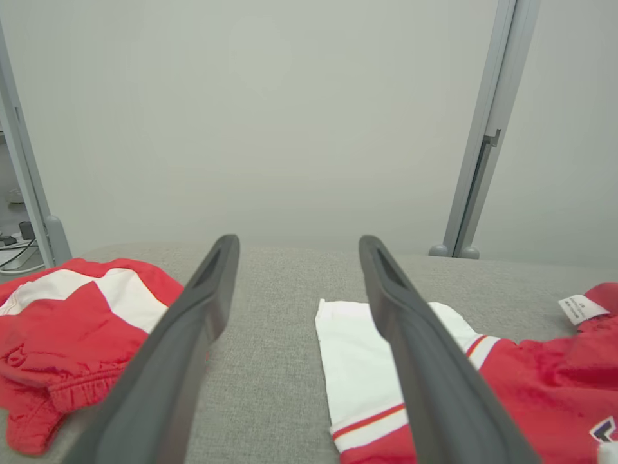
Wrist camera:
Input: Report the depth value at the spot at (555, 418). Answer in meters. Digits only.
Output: 0.202
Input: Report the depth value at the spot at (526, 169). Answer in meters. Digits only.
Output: 0.632
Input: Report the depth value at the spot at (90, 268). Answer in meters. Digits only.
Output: 0.299
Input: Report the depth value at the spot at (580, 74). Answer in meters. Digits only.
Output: 0.547
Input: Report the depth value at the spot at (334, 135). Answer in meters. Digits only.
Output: 0.637
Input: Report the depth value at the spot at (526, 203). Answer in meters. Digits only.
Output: 0.663
